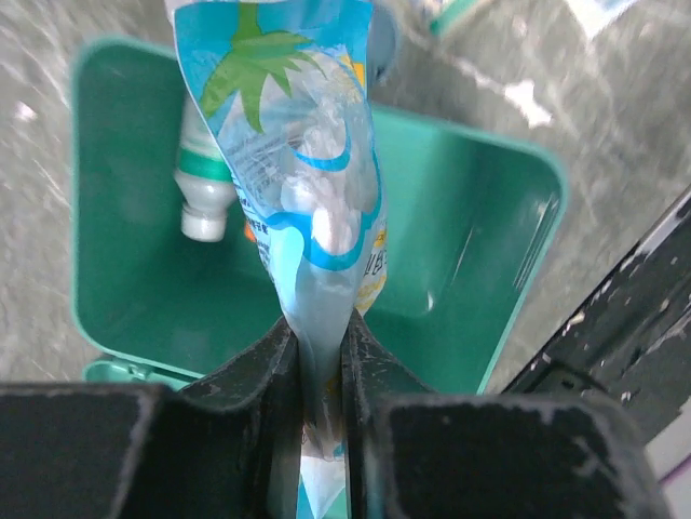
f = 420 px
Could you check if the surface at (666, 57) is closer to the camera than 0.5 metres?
Yes.
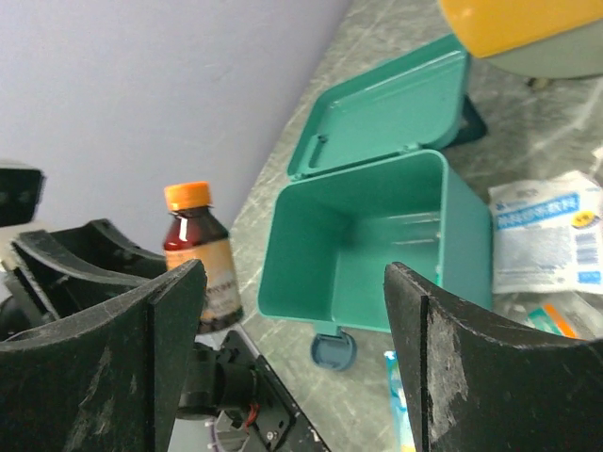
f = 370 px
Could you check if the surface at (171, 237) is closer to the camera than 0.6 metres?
Yes.
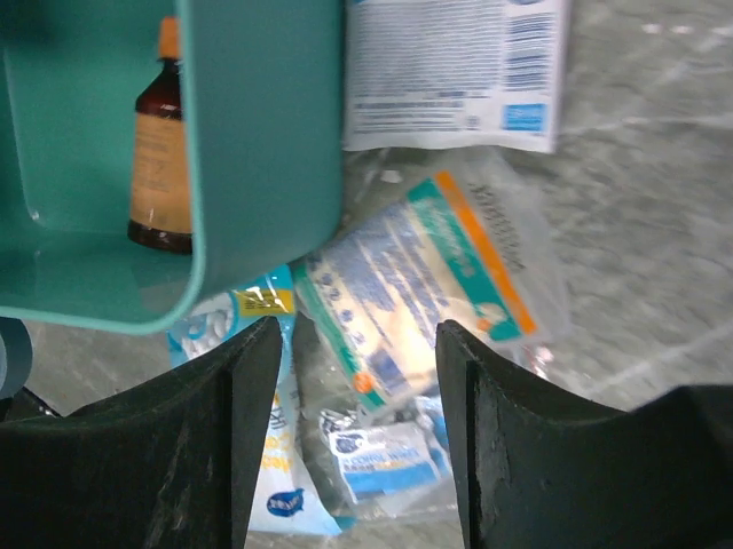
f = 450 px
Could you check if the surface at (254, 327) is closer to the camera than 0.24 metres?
Yes.
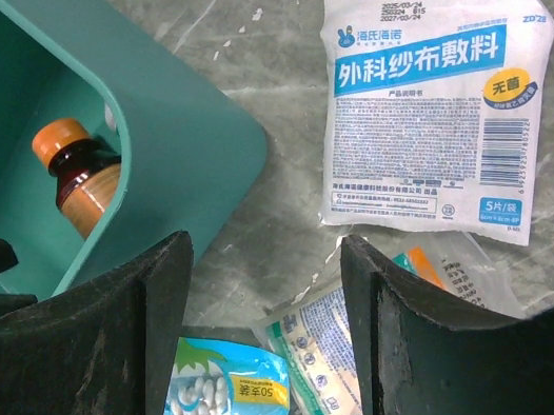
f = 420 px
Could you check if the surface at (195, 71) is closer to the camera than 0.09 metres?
No.
